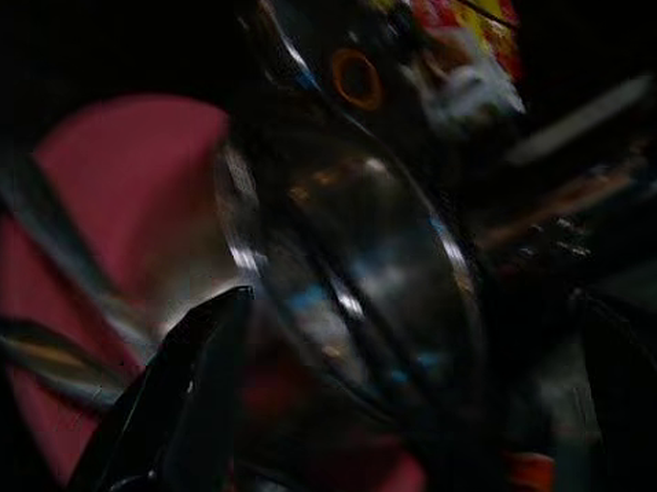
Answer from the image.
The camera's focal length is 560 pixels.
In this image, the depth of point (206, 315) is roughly 98 millimeters.
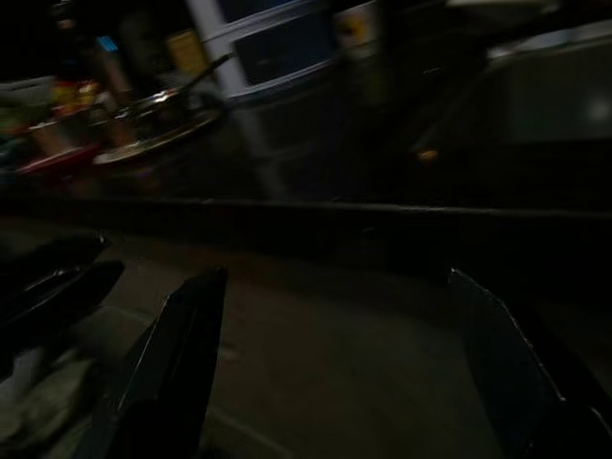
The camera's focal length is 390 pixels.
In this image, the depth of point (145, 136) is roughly 560 millimeters.
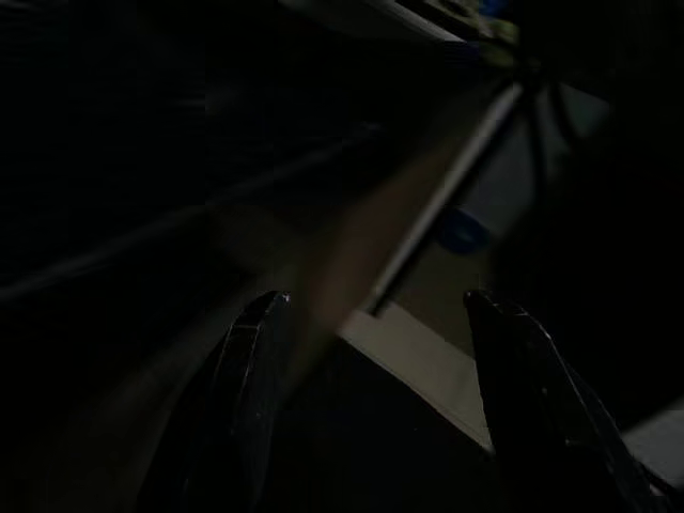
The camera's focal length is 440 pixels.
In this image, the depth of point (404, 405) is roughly 912 millimeters.
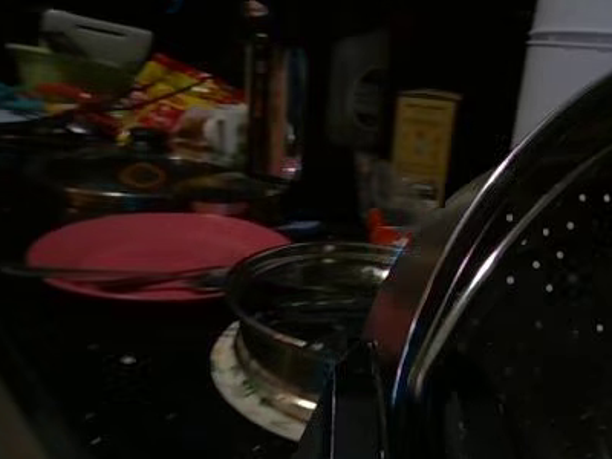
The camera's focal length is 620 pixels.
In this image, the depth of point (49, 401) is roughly 329 millimeters.
